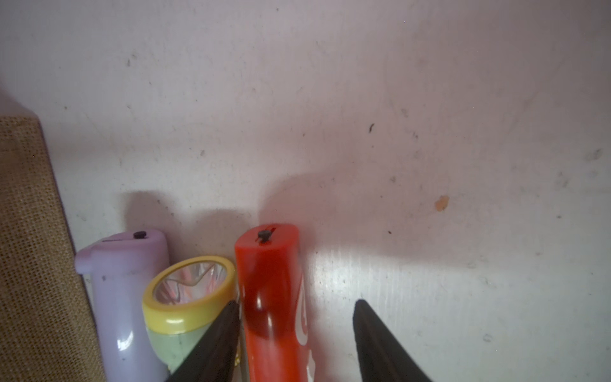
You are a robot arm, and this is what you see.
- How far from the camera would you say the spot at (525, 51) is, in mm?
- About 93 mm.
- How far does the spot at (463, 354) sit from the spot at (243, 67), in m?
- It comes to 0.190 m.
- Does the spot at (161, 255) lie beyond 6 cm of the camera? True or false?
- true
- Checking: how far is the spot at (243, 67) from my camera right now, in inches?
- 4.3 in, roughly.
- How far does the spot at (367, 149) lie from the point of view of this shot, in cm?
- About 10.9 cm.
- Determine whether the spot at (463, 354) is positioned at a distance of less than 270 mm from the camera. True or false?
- true
